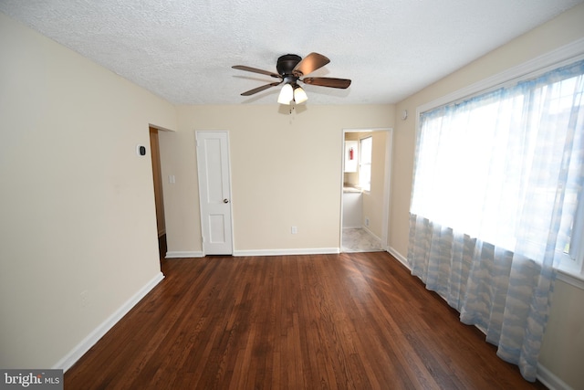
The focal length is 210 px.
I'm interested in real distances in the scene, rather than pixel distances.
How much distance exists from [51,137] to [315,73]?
2387mm

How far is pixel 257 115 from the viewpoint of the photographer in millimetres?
3514

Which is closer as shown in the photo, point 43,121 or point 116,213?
point 43,121

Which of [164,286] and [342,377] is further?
[164,286]

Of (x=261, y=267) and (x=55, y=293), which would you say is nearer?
(x=55, y=293)

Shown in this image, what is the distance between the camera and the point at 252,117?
3512 millimetres

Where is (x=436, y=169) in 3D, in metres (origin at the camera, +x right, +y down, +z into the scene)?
(1.72, -0.30, 2.53)

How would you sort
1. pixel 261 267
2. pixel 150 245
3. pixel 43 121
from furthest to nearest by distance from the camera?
pixel 261 267 > pixel 150 245 > pixel 43 121

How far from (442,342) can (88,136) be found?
12.0 ft

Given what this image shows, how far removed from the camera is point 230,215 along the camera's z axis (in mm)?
3697

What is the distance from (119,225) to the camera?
7.42ft

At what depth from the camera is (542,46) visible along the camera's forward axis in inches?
60.1

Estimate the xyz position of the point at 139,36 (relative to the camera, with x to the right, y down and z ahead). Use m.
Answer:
(-1.18, -1.22, 1.63)

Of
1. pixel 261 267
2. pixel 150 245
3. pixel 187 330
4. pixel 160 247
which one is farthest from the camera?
pixel 160 247

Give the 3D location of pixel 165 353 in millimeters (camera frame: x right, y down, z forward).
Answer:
(-1077, 1345, 1810)

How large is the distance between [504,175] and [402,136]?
5.94ft

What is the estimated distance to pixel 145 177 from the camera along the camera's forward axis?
2.70m

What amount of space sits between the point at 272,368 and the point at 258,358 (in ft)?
0.50

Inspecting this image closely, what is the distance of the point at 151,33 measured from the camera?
1601 millimetres

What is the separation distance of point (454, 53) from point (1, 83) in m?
3.40

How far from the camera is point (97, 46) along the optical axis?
1752mm

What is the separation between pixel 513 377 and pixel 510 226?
1.11 metres

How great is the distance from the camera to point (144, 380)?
5.17 ft
